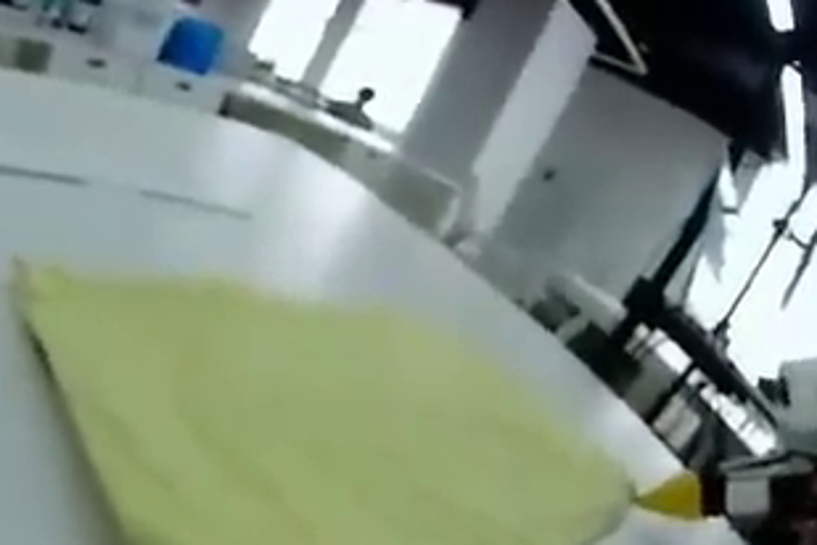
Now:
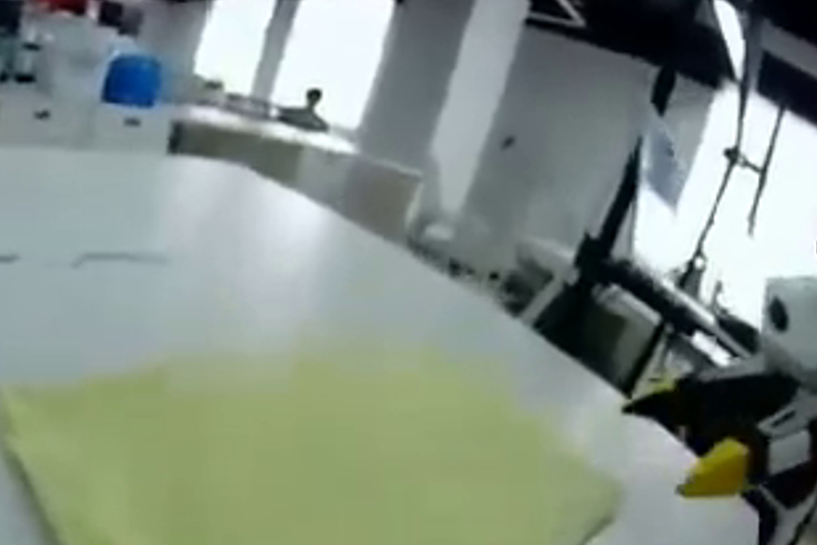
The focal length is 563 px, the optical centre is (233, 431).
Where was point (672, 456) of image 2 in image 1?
hidden
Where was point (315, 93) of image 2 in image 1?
[368, 92]
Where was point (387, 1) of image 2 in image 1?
[453, 15]
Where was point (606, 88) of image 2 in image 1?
[658, 140]
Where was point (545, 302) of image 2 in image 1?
[574, 332]
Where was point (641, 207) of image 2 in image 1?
[700, 258]
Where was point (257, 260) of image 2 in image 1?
[323, 232]
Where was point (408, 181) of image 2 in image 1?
[446, 192]
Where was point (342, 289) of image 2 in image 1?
[406, 278]
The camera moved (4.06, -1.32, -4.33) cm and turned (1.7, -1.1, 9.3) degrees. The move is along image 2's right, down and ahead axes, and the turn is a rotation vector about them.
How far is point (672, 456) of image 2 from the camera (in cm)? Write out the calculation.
In image 1: hidden, so can't triangulate
Estimated depth: about 46.9 cm
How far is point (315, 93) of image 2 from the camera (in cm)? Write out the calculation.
In image 1: (368, 92)
Lens distortion: too large to triangulate
Estimated depth: about 427.8 cm
